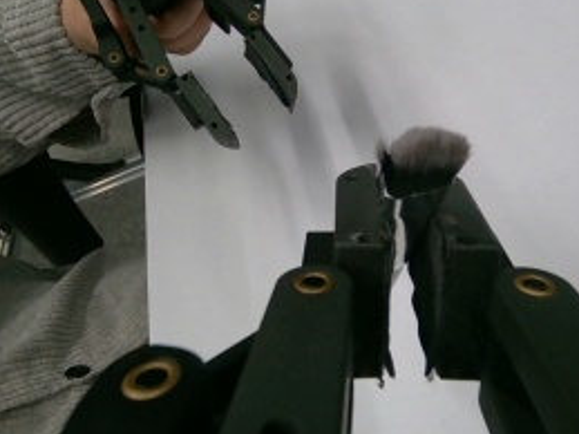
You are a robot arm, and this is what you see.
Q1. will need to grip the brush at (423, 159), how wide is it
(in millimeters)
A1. 12 mm

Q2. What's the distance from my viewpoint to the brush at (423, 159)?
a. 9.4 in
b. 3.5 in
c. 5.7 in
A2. b

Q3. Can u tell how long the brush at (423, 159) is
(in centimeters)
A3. 1.7 cm

